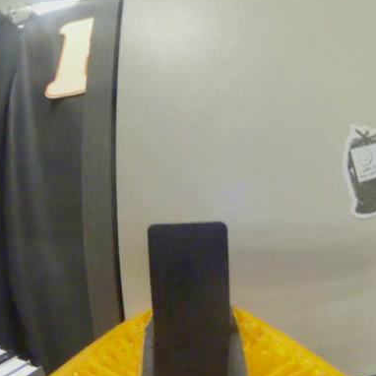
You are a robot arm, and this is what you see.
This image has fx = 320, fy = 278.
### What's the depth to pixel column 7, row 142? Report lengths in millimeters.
The range from the camera to pixel column 7, row 142 is 744 mm.

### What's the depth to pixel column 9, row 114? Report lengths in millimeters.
The range from the camera to pixel column 9, row 114 is 765 mm.

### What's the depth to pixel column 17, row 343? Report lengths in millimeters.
The range from the camera to pixel column 17, row 343 is 615 mm.

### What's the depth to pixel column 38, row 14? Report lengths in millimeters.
The range from the camera to pixel column 38, row 14 is 875 mm.

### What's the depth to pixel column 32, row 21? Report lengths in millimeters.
The range from the camera to pixel column 32, row 21 is 871 mm.

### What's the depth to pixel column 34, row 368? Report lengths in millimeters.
The range from the camera to pixel column 34, row 368 is 425 mm.

